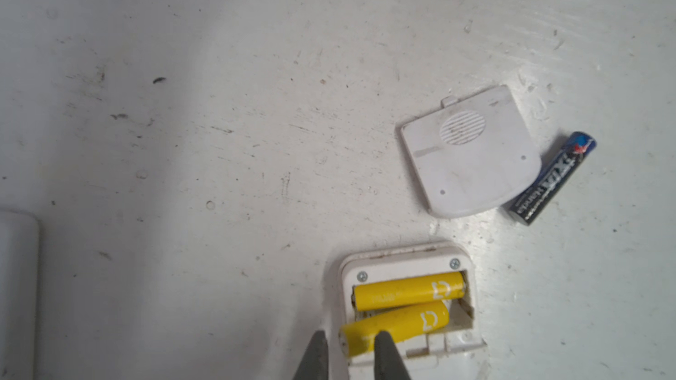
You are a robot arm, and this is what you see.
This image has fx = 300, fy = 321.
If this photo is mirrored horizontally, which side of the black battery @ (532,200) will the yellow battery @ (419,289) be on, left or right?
right
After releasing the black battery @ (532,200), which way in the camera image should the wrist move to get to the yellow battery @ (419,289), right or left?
left
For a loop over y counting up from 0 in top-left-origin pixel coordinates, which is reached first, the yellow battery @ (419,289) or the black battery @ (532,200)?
the black battery
